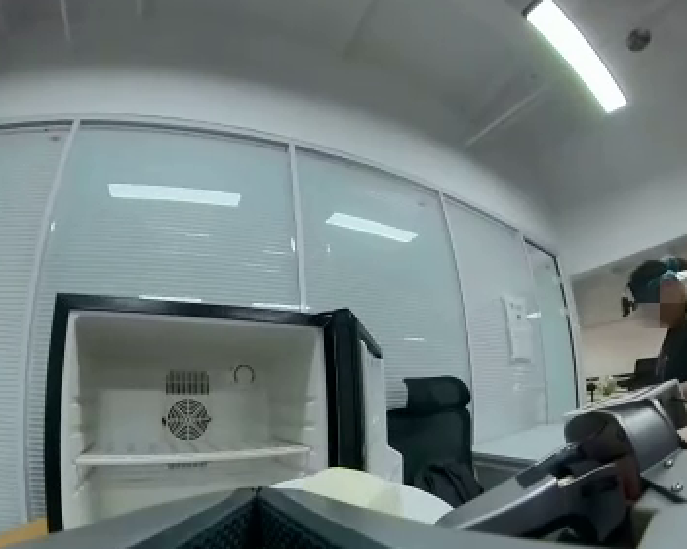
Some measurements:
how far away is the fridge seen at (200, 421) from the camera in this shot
0.454 m
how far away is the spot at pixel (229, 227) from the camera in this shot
1.171 m
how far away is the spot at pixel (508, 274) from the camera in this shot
2.291 m
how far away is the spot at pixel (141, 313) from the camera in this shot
0.308 m
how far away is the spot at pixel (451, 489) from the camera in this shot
0.973 m
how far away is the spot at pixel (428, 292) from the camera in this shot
1.665 m
